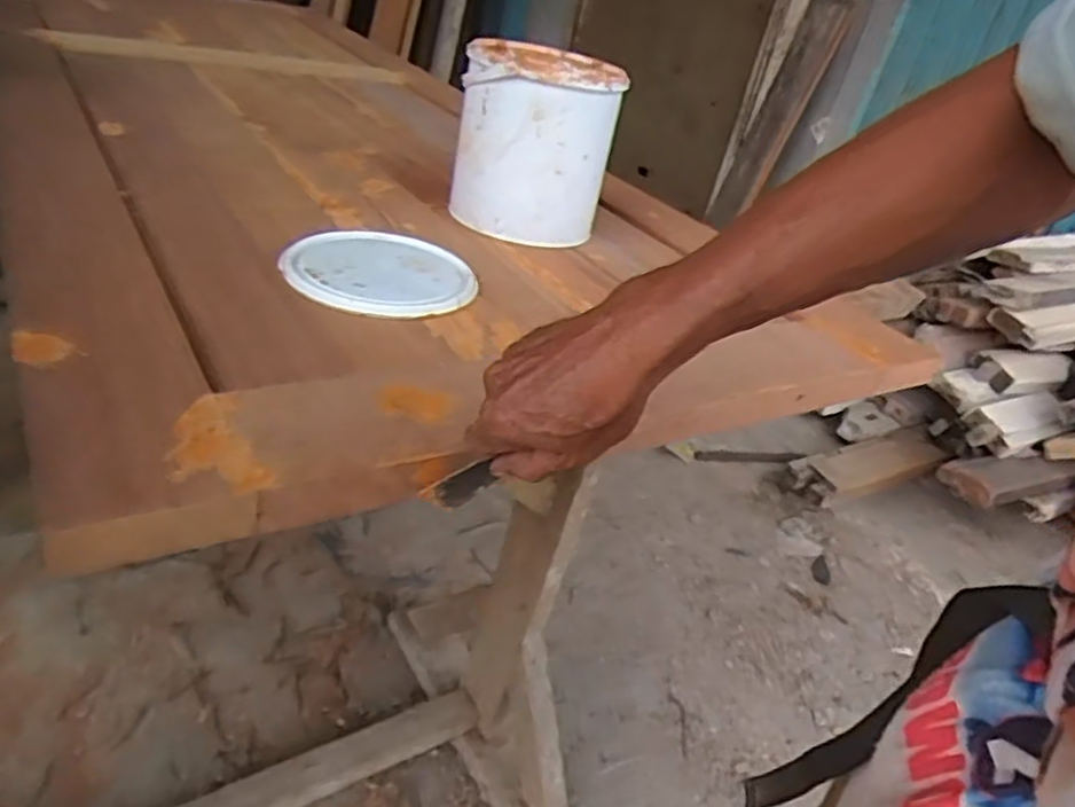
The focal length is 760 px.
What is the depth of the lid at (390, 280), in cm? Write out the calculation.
Edge pixels: (277, 263), (478, 285)
Actual size ≈ 19.1 cm
Size in pixels = √((478 - 277)² + (285 - 263)²) = 202 px
Depth = focal length × actual size / size in pixels = 760 × 19.1 / 202 = 71.9 cm
